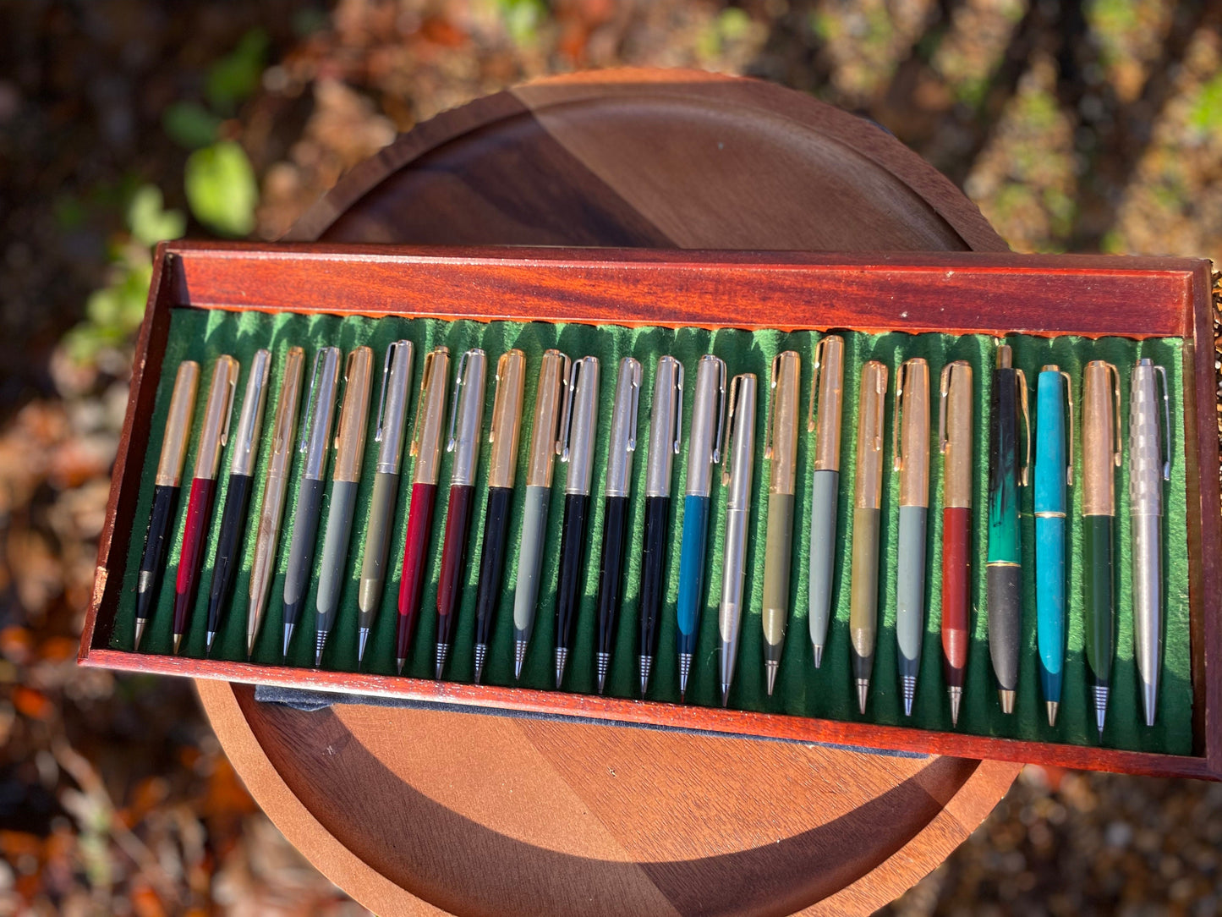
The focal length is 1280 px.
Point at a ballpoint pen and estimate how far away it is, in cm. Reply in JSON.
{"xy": [1100, 521], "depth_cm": 43.7}
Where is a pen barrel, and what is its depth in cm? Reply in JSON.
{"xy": [955, 593], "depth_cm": 44.0}
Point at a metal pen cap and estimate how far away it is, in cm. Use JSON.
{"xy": [1100, 438], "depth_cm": 44.2}
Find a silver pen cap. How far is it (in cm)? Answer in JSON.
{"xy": [665, 425], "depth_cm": 46.4}
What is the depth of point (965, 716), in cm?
43.4
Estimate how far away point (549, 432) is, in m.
0.47
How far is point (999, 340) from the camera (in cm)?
45.6
